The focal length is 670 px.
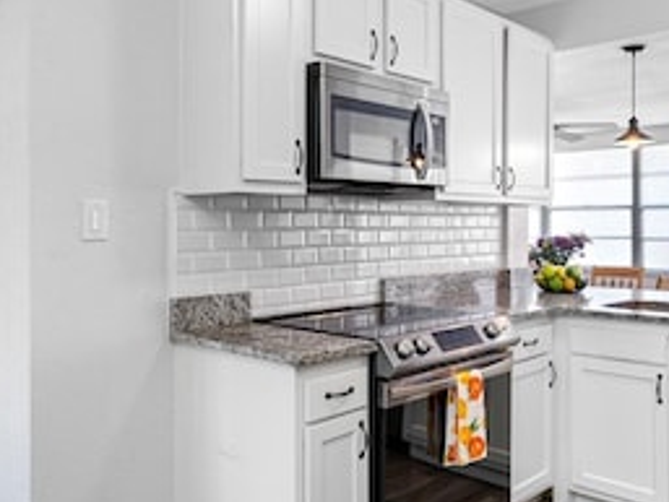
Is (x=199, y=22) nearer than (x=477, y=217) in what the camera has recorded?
Yes

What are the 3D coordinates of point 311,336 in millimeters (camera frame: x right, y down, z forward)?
(-75, 283, 2243)

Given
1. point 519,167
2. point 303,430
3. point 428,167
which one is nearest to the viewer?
point 303,430

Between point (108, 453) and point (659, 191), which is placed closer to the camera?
point (108, 453)

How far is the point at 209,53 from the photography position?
7.54 feet

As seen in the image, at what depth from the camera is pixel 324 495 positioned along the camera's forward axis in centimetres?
204

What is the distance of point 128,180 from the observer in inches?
90.4

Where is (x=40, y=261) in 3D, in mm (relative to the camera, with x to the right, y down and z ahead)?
(-906, 29, 2087)

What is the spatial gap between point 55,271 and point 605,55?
4.15 meters

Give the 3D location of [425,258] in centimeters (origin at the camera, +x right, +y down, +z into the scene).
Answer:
(49, 4, 356)

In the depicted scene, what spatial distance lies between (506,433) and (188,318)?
4.33 ft

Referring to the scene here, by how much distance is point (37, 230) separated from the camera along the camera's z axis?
2.09m

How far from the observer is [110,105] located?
7.38 ft

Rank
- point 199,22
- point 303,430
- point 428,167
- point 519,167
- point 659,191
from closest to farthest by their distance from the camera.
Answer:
point 303,430 < point 199,22 < point 428,167 < point 519,167 < point 659,191

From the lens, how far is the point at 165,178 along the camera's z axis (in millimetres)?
2389

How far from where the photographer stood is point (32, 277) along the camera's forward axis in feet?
6.80

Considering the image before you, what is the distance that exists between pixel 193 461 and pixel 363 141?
1299 mm

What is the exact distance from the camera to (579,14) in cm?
366

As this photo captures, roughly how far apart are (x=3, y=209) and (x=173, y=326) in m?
0.68

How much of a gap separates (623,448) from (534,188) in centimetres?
144

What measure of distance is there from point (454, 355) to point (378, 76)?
1.10 meters

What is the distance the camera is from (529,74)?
356 cm
